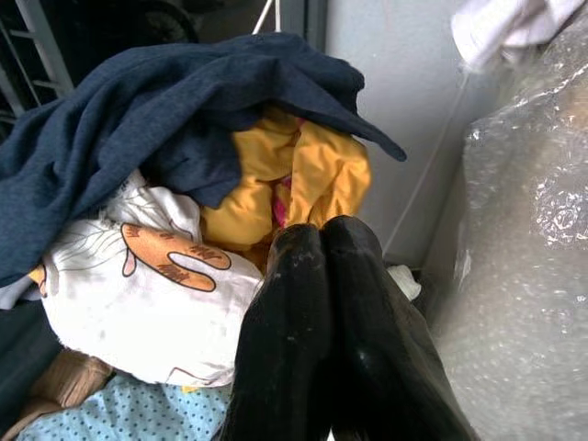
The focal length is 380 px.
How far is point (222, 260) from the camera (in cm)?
23.4
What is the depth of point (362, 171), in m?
0.289
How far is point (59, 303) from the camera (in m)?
0.220
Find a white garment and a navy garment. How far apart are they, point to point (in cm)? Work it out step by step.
White garment: pixel (143, 299), depth ≈ 21.9 cm
Navy garment: pixel (158, 107), depth ≈ 21.3 cm
Difference across the image ≈ 11.1 cm
Depth difference = 21.9 − 21.3 = 0.6 cm
Distance = √(difference across the image² + depth difference²) = √(11.1² + 0.6²) = 11.1 cm
